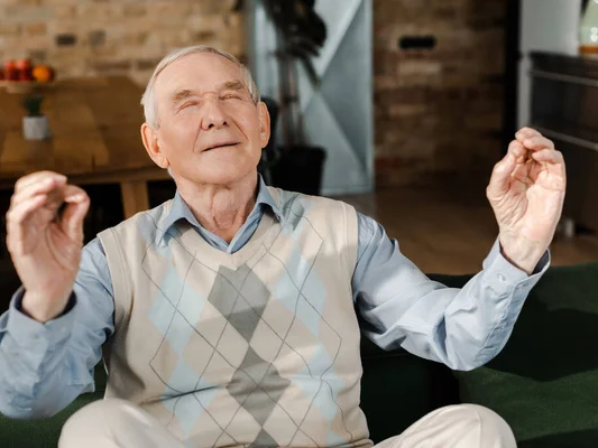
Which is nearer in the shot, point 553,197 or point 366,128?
point 553,197

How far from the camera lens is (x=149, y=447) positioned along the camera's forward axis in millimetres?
1346

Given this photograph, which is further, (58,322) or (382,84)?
(382,84)

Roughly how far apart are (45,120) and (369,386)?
76.0 inches

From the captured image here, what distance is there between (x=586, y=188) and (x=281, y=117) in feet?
6.93

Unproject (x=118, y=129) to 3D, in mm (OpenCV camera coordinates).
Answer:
(-672, -353, 3547)

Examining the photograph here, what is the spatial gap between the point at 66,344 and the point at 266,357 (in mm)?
364

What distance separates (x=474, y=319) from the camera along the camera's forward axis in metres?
1.50

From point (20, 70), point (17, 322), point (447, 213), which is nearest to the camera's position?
point (17, 322)

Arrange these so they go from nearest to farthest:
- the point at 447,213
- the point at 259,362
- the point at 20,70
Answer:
1. the point at 259,362
2. the point at 20,70
3. the point at 447,213

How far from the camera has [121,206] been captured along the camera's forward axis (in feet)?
12.9

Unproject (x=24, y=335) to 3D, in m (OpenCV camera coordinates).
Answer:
(-0.38, 0.15, 1.31)

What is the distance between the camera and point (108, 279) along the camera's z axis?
5.14 ft

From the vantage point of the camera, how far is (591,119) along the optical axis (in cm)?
469

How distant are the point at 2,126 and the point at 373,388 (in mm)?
2349

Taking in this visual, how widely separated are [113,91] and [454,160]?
2699 millimetres

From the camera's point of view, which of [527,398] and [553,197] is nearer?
[553,197]

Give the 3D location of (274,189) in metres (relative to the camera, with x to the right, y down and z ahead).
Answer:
(-0.05, -0.06, 1.74)

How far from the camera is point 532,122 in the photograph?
207 inches

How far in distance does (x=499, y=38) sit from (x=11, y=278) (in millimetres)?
3659

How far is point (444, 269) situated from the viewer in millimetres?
4516

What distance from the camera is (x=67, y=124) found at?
3.70m

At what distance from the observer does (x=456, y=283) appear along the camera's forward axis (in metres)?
2.04
